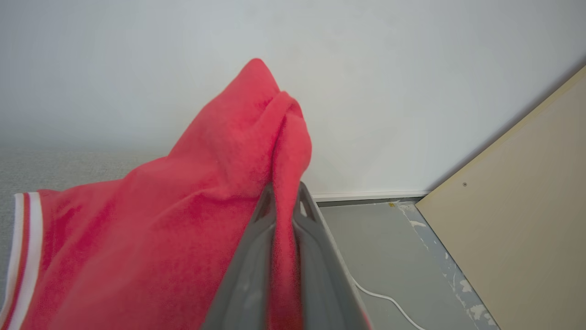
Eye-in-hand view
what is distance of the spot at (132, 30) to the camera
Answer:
roughly 24.4 centimetres
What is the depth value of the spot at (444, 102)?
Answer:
roughly 47.5 centimetres
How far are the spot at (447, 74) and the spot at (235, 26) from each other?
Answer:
roughly 39.3 centimetres
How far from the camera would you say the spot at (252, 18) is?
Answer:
roughly 26.9 centimetres
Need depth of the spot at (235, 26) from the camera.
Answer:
roughly 27.0 centimetres
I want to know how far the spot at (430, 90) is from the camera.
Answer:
roughly 43.7 centimetres
